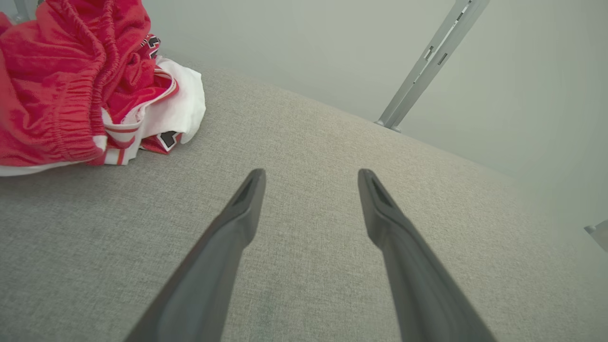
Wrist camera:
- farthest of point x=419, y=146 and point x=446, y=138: point x=446, y=138
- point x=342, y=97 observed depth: 74.6 cm
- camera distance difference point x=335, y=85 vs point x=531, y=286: 45.3 cm
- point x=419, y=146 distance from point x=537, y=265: 24.8 cm
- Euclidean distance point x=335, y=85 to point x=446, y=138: 45.2 cm
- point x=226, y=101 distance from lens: 31.5 cm
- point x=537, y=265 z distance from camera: 30.0 cm
